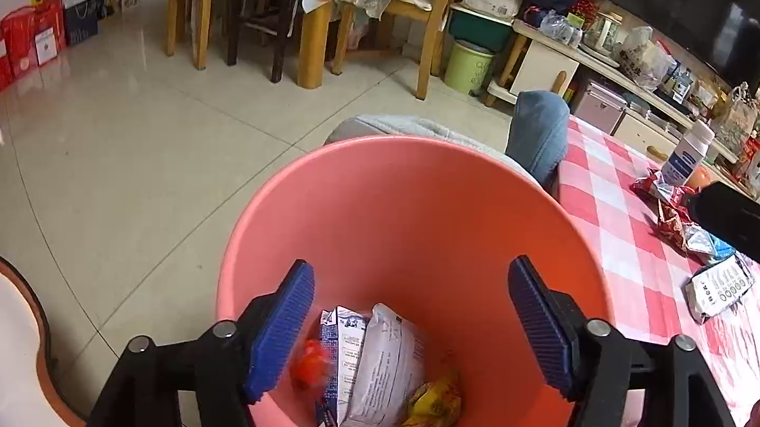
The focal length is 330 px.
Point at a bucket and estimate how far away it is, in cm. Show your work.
Pixel: (470, 60)
Edge pixels: (448, 61), (486, 74)
Size in pixels = √((486 - 448)² + (74 - 61)²) = 40 px
Real size ≈ 19.8 cm
Depth = focal length × real size / size in pixels = 330 × 19.8 / 40 = 163.3 cm
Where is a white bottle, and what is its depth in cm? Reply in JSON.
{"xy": [682, 168], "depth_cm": 37.0}
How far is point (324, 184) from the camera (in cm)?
20.4
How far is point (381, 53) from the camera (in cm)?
171.1
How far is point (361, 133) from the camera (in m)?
0.325
